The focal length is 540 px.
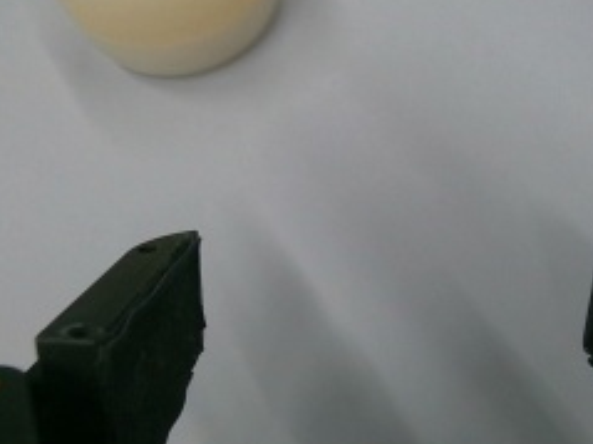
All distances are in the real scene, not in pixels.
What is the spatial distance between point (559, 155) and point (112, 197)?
120mm

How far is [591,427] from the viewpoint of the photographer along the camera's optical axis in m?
0.108

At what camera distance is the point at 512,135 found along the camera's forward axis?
13.9 centimetres

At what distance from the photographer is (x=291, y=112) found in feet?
0.506

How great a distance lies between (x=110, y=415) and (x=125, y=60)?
0.120 metres

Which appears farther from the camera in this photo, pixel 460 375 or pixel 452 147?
pixel 452 147

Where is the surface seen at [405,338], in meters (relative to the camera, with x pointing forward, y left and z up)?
(0.123, -0.025, -0.027)

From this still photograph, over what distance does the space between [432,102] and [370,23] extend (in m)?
0.035

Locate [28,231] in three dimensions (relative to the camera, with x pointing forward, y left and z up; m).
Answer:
(0.153, 0.073, -0.003)

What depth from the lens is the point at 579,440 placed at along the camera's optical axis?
108 mm

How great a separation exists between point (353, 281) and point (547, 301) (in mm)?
45

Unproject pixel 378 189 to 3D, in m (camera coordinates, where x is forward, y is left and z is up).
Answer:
(0.140, -0.022, 0.008)

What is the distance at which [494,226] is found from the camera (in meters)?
0.130

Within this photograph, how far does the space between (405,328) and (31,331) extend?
0.093m

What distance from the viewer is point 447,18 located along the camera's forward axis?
6.25 inches

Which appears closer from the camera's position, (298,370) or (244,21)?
(298,370)

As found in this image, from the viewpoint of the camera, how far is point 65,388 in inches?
2.50

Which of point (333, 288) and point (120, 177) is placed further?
point (120, 177)

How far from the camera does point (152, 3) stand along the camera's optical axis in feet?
0.464

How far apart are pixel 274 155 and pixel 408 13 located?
6.2 cm

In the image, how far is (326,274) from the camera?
0.436ft
